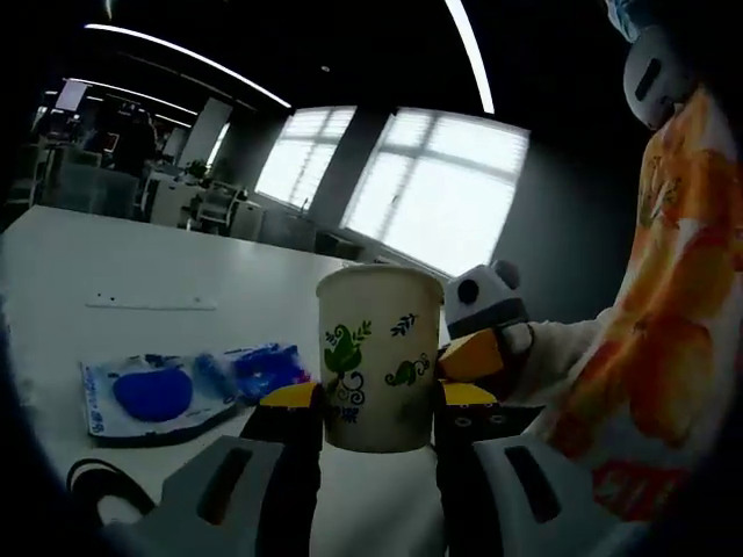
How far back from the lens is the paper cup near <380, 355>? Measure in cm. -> About 9.2 centimetres
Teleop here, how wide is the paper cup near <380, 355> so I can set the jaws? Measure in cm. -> About 5.2 centimetres
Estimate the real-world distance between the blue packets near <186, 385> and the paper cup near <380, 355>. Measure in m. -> About 0.278 metres
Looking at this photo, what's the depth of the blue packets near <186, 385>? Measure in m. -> About 0.205 metres
